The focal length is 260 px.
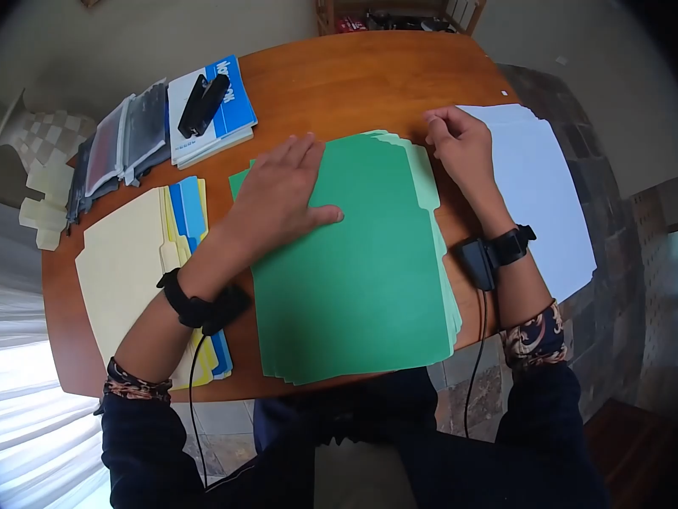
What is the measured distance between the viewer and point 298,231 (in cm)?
26.7

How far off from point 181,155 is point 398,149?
0.324 m

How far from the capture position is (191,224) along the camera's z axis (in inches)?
13.00

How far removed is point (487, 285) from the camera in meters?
0.294

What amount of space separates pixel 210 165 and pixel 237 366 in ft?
0.967

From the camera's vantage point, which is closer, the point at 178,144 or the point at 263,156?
the point at 263,156

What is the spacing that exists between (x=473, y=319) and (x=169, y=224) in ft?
1.504

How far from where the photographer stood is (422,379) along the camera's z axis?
0.462 meters

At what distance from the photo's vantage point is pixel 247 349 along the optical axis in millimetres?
305

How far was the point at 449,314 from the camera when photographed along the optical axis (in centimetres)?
30.3

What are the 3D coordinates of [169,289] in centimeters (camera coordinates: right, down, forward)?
(-16.9, 3.5, 21.9)

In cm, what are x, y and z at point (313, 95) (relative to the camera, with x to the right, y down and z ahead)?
(-3.5, -25.0, 35.1)

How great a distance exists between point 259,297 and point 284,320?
44 mm

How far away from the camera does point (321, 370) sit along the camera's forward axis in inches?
11.88

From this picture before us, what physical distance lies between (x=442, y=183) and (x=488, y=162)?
8.0 cm

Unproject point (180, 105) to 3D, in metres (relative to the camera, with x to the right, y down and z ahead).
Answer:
(-0.266, -0.263, 0.333)

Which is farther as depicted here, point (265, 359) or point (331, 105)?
point (331, 105)

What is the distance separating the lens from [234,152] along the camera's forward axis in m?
0.345

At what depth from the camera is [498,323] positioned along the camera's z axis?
1.023ft

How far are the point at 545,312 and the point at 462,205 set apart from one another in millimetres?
186
